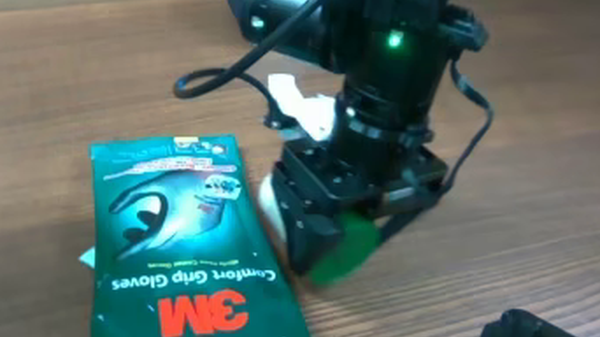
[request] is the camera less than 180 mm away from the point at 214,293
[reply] No.
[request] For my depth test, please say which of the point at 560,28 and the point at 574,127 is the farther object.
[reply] The point at 560,28 lies farther out.
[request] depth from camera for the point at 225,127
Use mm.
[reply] Around 583 mm.
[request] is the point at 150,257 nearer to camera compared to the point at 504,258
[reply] Yes.
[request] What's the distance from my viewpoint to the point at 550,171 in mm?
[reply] Around 608 mm.
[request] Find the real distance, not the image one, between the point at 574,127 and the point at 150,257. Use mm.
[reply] Around 501 mm, point to point.
